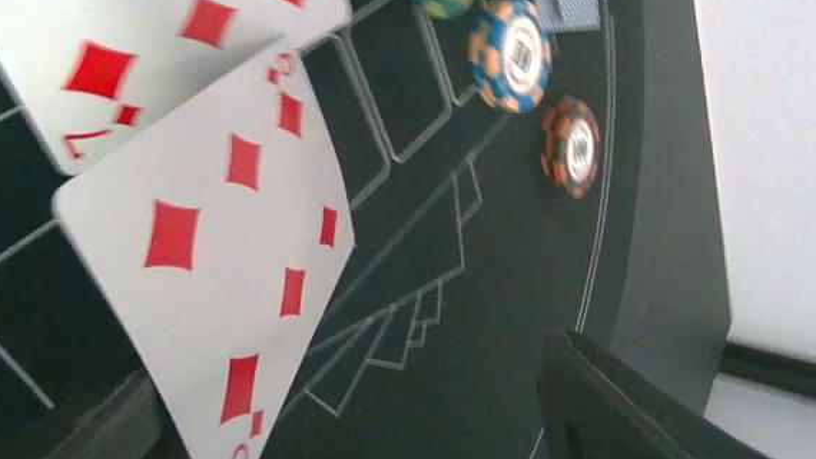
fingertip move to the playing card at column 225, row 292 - Left: 1.0 inches, up: 0.2 inches, forward: 0.4 inches.
